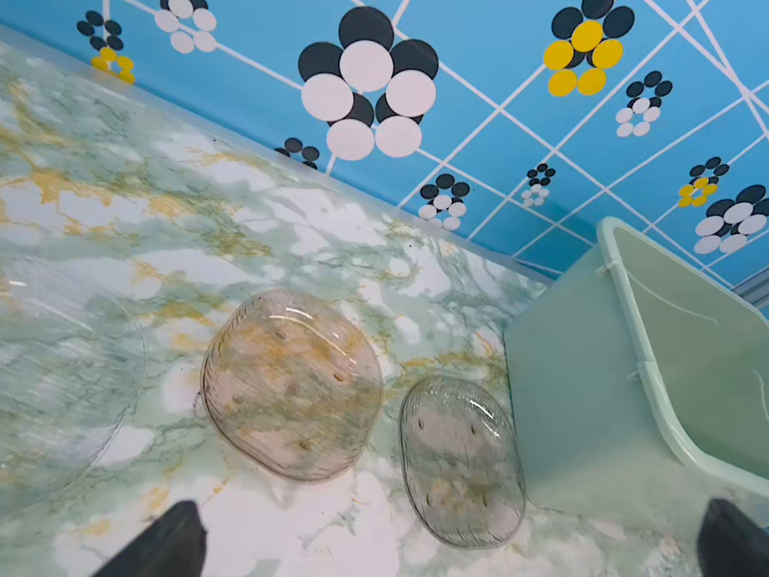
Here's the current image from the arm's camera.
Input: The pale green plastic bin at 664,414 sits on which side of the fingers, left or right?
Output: Should be right.
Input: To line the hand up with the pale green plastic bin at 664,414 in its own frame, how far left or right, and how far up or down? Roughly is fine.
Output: It's 0.18 meters right and 0.20 meters down.
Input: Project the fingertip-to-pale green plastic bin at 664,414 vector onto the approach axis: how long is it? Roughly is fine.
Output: Looks like 0.24 meters.
